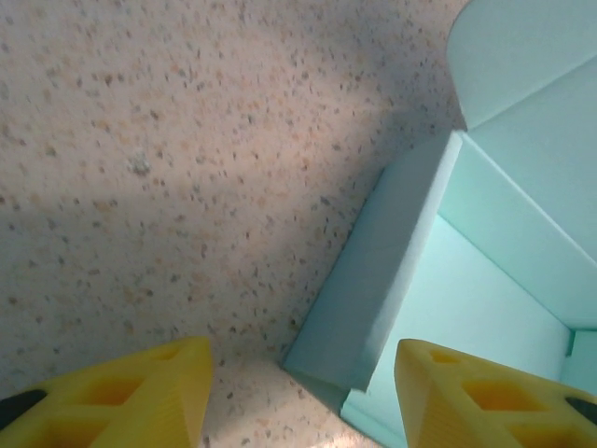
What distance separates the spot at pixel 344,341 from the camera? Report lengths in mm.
108 mm
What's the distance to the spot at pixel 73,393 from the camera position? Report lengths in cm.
6.3 cm
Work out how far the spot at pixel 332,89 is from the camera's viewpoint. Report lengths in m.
0.167 m
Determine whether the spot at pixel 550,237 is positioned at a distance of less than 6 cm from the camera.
no
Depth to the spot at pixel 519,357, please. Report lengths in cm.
18.1 cm
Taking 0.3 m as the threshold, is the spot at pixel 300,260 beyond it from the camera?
no
